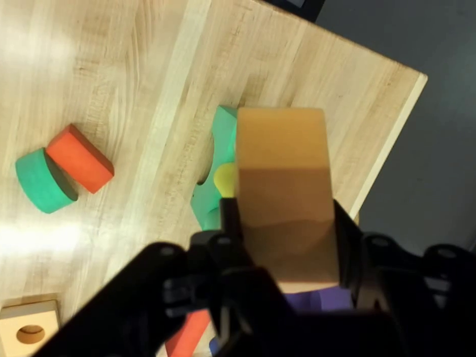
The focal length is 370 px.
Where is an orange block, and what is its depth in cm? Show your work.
Position in the image: (72, 151)
Opposite edges: (56, 136), (105, 183)
Span in the image = sqrt((105 - 56)^2 + (183 - 136)^2) = 68 px
True span ≈ 7.8 cm
Distance from the camera = focal length * true span / span in the image = 370 * 7.8 / 68 = 42.4 cm
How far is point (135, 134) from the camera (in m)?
0.479
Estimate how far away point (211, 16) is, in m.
0.446
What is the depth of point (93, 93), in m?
0.447
